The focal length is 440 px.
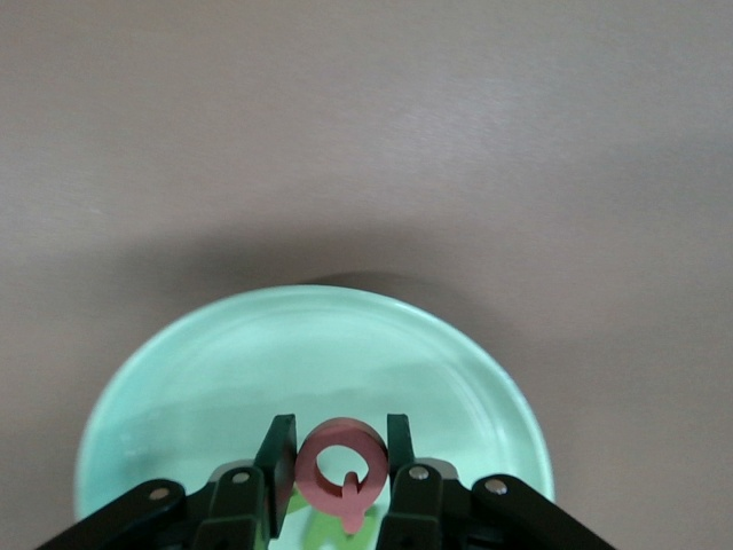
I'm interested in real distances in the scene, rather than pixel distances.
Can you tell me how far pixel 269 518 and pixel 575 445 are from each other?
152mm

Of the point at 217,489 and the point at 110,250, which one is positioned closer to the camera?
the point at 217,489

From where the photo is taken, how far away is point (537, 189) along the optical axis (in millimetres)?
186

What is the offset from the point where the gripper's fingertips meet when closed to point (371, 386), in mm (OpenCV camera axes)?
(12, -11, 33)

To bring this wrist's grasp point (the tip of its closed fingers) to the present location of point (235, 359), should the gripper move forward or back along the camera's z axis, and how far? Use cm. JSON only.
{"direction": "forward", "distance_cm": 3.1}

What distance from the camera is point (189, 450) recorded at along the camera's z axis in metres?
0.203

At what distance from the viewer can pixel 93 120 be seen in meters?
0.182

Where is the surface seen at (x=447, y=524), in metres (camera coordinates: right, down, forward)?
(0.018, 0.058, 0.104)

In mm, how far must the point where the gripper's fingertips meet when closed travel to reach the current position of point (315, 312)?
52

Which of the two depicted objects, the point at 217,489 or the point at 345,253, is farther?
the point at 345,253

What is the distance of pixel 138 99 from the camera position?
0.593 feet

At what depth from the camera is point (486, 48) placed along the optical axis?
177 mm

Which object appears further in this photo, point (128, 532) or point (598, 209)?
point (598, 209)

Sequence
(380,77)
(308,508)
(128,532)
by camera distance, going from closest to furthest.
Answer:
(128,532) → (380,77) → (308,508)

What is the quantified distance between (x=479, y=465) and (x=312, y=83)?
0.182 m

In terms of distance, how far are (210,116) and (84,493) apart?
0.540 feet

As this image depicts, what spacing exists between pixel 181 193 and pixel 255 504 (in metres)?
0.133

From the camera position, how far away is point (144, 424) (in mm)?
194

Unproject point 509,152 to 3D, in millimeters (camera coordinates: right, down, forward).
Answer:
(58, -52, 184)

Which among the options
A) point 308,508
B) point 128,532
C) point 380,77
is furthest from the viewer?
point 308,508

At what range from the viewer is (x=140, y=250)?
0.628 ft

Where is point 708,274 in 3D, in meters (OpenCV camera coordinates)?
(0.149, -0.001, 0.192)

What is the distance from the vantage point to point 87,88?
0.590 feet

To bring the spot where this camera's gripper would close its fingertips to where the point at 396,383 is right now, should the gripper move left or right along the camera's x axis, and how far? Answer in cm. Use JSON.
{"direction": "right", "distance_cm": 2.3}

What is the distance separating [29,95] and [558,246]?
0.754 ft

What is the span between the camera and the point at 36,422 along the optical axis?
20.5cm
